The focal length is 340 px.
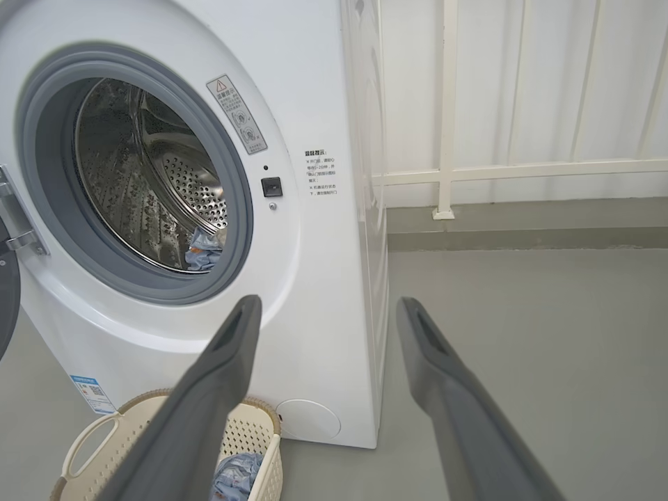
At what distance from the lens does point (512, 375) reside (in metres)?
0.670

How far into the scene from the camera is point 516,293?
2.893 feet

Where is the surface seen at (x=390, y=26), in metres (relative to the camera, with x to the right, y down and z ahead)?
(0.157, -0.618, 0.926)

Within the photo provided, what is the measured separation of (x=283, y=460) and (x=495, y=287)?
0.669m

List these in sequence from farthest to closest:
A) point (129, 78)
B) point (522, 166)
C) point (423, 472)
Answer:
point (522, 166)
point (423, 472)
point (129, 78)

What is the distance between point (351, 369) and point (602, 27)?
1072mm

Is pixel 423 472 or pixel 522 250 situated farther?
pixel 522 250

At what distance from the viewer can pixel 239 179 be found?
38.3 cm

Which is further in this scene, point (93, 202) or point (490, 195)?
point (490, 195)

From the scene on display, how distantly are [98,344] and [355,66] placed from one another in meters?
0.584

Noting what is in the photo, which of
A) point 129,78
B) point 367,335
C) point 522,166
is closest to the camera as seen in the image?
point 129,78

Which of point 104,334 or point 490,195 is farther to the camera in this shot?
point 490,195

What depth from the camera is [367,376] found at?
0.473 m

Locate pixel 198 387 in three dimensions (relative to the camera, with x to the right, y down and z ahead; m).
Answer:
(-0.027, 0.028, 0.067)

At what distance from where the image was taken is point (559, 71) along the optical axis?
0.929 meters

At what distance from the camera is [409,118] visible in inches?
40.76

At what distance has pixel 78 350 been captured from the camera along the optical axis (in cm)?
56.8

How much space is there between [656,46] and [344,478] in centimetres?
126.2

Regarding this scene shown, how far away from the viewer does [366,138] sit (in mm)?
413

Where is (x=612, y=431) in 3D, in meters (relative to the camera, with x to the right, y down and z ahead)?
(0.450, 0.293, 0.548)

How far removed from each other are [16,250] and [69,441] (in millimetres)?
428

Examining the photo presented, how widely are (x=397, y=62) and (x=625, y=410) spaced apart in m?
0.952

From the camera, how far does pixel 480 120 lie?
1019 mm
